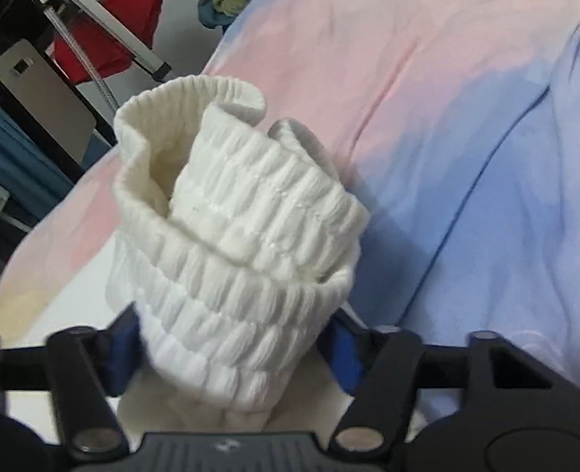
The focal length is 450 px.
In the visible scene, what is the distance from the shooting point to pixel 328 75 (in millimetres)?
382

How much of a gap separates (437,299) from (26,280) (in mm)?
558

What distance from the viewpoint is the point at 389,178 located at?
0.885 ft

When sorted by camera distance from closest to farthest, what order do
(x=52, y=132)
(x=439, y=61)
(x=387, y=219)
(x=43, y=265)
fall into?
(x=387, y=219), (x=439, y=61), (x=43, y=265), (x=52, y=132)

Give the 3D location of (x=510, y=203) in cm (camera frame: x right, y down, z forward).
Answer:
(10.7, -1.4, 19.9)

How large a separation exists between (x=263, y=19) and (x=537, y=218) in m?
0.422

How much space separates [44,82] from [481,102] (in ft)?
3.847

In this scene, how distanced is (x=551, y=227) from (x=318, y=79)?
267 millimetres

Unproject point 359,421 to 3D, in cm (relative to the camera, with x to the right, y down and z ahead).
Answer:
(1.2, 2.9, 6.7)

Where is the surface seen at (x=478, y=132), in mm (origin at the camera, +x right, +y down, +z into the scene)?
(109, -57, 237)

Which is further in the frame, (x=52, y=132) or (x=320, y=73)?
(x=52, y=132)

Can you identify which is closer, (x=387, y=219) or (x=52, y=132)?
(x=387, y=219)

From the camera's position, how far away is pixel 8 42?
1657 millimetres

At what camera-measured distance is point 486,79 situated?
0.849ft

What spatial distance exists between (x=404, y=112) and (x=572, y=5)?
15.4cm

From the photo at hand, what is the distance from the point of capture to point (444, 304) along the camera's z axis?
7.75 inches

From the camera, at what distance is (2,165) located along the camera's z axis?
1.664m

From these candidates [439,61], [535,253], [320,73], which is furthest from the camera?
[320,73]

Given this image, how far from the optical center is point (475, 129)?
0.792ft

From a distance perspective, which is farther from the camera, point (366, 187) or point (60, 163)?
point (60, 163)

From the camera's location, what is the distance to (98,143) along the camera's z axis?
1.786 m

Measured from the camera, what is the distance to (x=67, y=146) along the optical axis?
1.020 metres

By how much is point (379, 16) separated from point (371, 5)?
28mm
